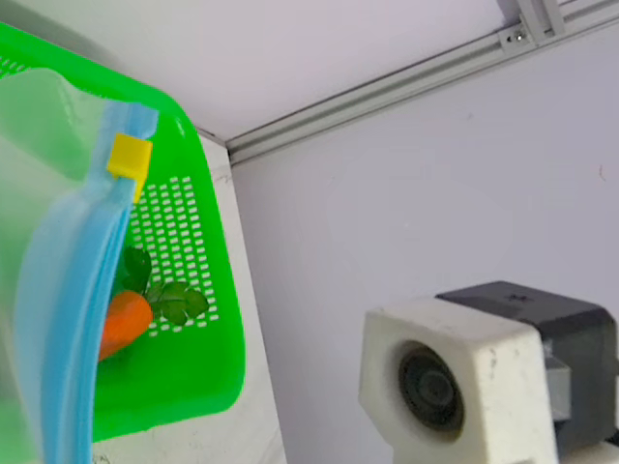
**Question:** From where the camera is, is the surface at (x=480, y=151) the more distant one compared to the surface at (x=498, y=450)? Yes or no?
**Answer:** Yes

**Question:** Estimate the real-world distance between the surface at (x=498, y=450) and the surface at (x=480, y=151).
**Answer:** 75.2 cm

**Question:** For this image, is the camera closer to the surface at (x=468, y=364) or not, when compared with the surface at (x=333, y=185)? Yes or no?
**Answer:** Yes

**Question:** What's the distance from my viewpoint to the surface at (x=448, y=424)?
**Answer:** 16.9 cm

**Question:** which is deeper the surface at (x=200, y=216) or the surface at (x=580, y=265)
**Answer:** The surface at (x=580, y=265)

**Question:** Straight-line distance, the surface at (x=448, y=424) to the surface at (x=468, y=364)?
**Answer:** 1.7 cm

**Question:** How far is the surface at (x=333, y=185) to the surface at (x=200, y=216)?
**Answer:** 34.7 cm

